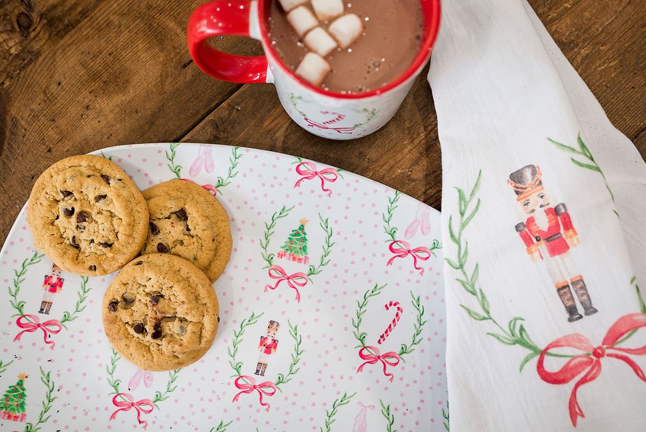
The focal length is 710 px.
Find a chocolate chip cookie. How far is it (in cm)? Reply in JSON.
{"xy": [88, 216], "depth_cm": 35.2}
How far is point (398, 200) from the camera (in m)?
0.360
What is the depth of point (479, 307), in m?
0.349
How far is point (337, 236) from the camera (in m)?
0.364
